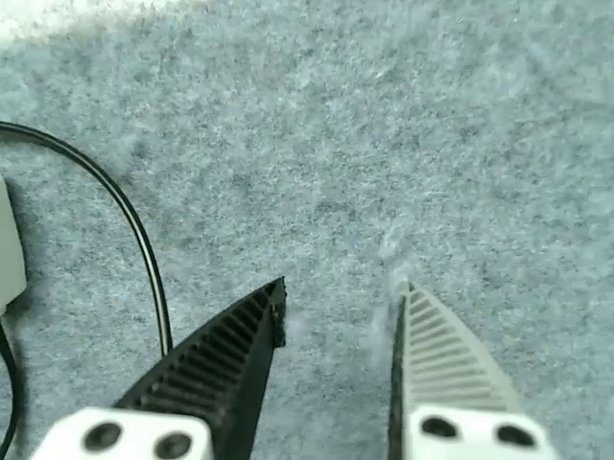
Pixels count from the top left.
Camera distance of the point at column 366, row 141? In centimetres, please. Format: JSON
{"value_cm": 14.4}
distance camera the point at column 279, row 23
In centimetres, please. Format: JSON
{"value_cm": 13.3}
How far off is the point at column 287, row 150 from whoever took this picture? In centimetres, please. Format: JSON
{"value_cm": 14.7}
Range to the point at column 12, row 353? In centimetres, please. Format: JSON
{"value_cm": 18.3}
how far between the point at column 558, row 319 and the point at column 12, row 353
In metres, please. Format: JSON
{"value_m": 0.219}
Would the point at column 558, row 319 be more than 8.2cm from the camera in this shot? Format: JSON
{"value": true}
